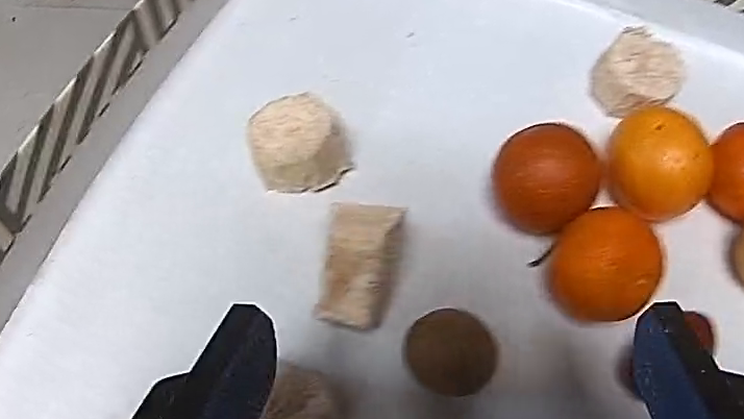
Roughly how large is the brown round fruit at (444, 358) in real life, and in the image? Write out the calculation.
Actual span ≈ 2.2 cm
Opposite edges: (419, 385), (482, 321)
Apparent span = √((482 - 419)² + (385 - 321)²) = 90 px
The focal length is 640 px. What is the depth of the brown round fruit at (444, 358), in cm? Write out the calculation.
Depth = focal length · actual span / apparent span = 640 · 2.2 / 90 = 15.6 cm
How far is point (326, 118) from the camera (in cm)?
18.0
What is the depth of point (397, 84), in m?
0.22
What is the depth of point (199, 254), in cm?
17.2
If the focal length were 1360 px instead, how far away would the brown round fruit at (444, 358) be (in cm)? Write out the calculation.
Depth = focal length · actual span / apparent span = 1360 · 2.2 / 90 = 33.2 cm
